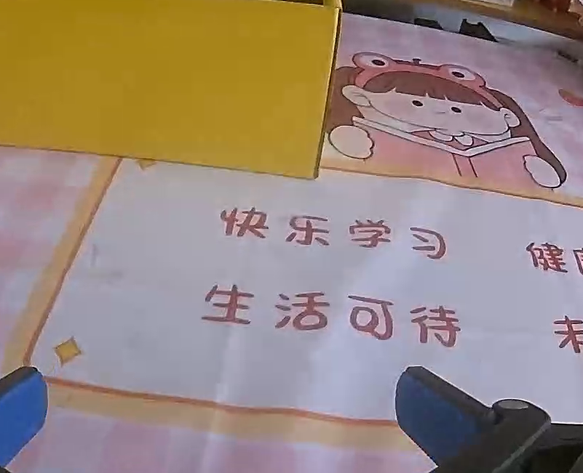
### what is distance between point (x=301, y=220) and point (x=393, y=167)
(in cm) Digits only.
9.5

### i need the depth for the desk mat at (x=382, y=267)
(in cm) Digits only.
30.6

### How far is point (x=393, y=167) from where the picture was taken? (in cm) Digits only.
38.3

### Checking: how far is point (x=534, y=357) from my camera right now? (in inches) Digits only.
10.6

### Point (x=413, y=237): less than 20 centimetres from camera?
No.

